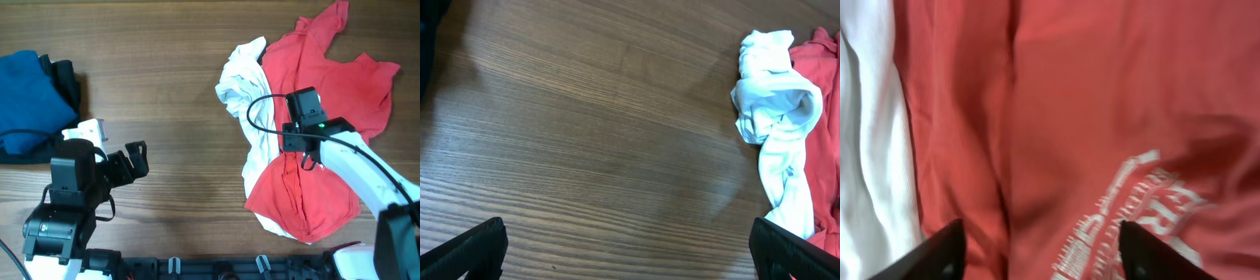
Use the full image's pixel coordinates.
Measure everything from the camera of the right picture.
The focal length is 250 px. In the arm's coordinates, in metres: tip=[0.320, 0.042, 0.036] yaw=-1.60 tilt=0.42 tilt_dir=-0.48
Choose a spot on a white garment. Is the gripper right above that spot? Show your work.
White garment: at (848, 156)
Where the gripper would land: (1032, 197)
Error right in the image ≈ -0.092 m
Error up in the image ≈ 0.024 m
Image right, in the arm's axes = (cos(yaw), sin(yaw)) = (cos(-1.60), sin(-1.60)) = (-0.029, -1.000)
Image up, in the arm's axes = (-sin(yaw), cos(yaw)) = (1.000, -0.029)
Move = error right × image right + error up × image up = -0.092 × (-0.029, -1.000) + 0.024 × (1.000, -0.029) = (0.027, 0.091) m
New position = tip + move = (0.320, 0.042) + (0.027, 0.091) = (0.347, 0.133) m
Distance to move = √(0.027² + 0.091²) = 0.095 m
Lined up (within 0.02 m)? 0.095 ≥ 0.02, so no
